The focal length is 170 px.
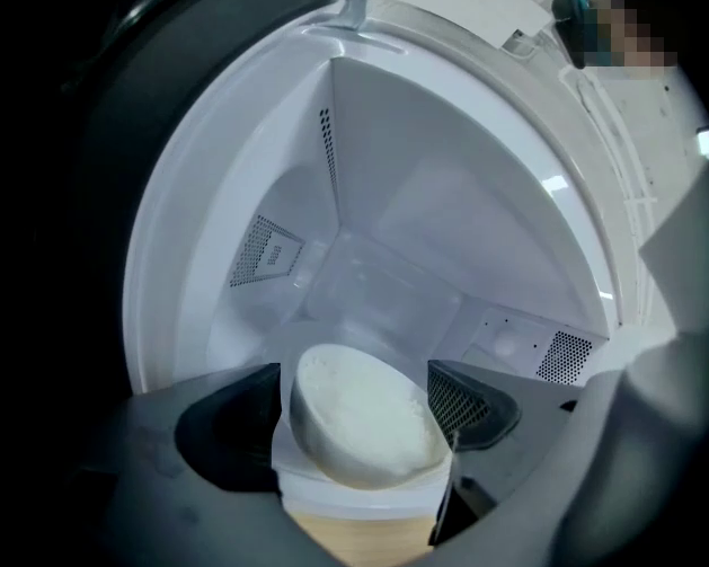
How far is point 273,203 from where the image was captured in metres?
0.098

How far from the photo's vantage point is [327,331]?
10.28 inches

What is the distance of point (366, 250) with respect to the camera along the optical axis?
28.6 cm

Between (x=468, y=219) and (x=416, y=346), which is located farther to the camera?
(x=416, y=346)

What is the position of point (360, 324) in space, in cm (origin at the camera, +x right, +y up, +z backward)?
(1.0, -7.3, -30.1)

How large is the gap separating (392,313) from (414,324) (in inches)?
1.89

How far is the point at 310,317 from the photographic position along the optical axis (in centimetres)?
28.4

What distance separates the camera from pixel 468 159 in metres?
0.074

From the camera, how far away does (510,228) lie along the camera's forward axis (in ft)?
0.327

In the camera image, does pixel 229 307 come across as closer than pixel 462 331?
Yes

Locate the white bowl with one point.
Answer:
(360, 428)

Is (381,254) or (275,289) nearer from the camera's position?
(275,289)

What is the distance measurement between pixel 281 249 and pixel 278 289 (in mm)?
59

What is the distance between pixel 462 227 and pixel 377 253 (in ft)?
0.537

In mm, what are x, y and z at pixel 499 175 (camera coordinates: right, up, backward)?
(84, 62, -70)

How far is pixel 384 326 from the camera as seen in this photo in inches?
11.99

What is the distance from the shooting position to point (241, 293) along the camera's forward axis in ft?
0.399

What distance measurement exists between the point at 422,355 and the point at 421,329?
0.056 m
